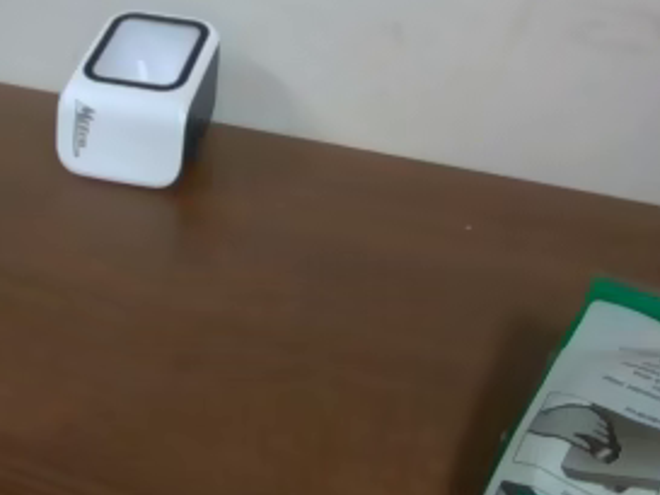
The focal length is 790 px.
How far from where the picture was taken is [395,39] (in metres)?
0.593

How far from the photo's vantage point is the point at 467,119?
2.003 feet

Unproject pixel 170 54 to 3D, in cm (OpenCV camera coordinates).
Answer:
(-11.4, -13.8, 54.9)

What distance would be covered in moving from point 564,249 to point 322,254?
16.5 cm

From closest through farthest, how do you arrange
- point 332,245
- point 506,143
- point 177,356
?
point 177,356
point 332,245
point 506,143

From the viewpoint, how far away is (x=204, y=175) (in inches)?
22.22

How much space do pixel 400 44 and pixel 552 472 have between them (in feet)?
1.241

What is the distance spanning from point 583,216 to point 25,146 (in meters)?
0.416

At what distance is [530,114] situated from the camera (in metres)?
0.599

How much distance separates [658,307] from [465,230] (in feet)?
0.609

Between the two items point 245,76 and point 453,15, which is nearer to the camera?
point 453,15

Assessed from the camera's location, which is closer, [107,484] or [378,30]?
[107,484]

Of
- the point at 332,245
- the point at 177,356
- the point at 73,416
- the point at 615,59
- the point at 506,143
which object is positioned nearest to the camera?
the point at 73,416

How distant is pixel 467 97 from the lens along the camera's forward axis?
1.976 feet

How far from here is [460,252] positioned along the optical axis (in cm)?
51.3

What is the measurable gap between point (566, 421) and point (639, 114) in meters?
0.341

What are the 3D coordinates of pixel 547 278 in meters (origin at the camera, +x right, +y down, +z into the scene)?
(0.134, 0.019, 0.496)

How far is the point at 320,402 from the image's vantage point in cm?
37.1

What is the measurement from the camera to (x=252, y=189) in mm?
554

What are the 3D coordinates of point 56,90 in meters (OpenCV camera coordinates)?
(-0.240, -0.138, 0.670)

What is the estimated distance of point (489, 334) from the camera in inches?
17.17

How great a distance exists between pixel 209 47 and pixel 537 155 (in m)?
0.264

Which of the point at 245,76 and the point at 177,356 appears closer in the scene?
the point at 177,356
